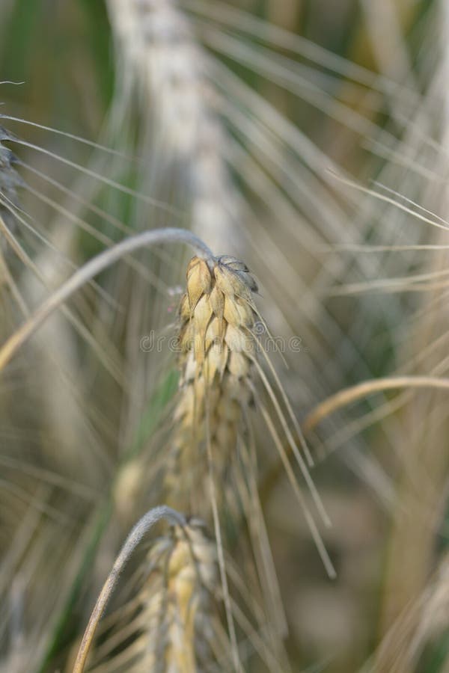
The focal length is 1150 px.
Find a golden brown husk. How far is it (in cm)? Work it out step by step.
Location: (210, 375)
Endpoints: (197, 510), (226, 256)
Apparent span = sqrt((226 - 197)^2 + (510 - 256)^2) = 256 px
Actual span ≈ 4.8 cm
Depth = focal length * actual span / apparent span = 1150 * 4.8 / 256 = 21.6 cm
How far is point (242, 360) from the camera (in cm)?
21.5
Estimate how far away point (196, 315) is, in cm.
20.8
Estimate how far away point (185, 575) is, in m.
0.235
